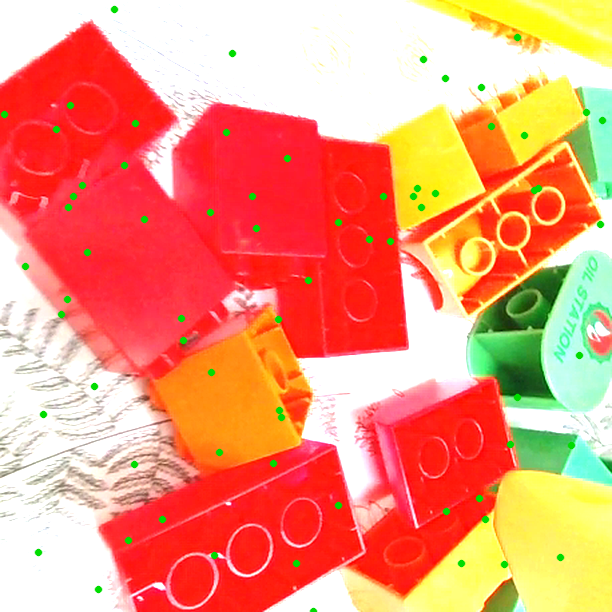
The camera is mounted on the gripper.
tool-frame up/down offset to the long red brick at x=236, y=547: 1.6 inches down.
